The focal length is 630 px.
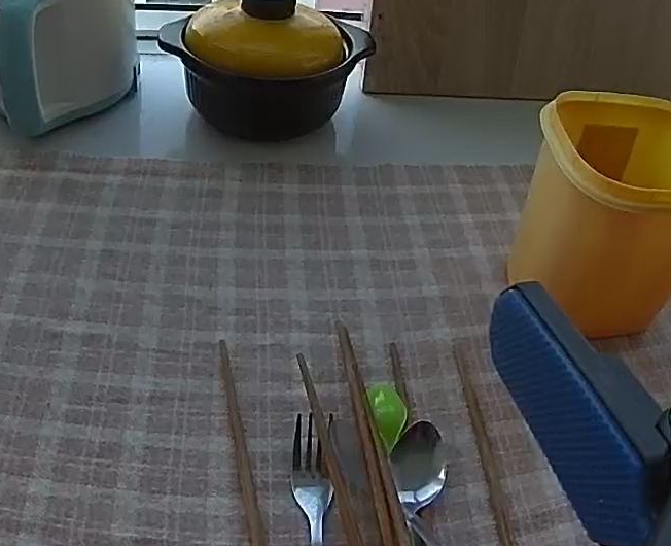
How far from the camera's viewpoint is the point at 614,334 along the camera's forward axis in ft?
1.450

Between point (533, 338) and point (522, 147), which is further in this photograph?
point (522, 147)

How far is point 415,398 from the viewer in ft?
1.300

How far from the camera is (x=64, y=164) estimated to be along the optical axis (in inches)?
19.58

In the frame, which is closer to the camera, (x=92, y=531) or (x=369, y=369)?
(x=92, y=531)

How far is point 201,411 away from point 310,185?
229mm

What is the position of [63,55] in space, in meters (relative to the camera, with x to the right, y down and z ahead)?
(-0.229, -0.179, 0.477)

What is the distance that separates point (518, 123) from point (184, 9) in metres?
0.410

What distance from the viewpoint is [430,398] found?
399 millimetres

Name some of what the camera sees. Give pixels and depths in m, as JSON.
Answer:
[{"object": "checked cloth", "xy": [65, 298], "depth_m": 0.404}]

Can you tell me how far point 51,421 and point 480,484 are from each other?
0.249 metres

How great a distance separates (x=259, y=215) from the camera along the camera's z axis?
49.2 cm

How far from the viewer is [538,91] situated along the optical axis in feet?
2.237

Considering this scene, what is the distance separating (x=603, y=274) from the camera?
0.387 m

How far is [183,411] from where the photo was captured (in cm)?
36.5

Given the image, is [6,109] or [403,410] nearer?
[403,410]

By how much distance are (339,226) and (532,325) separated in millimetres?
397

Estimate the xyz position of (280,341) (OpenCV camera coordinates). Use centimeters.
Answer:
(-3.4, 4.5, 41.3)
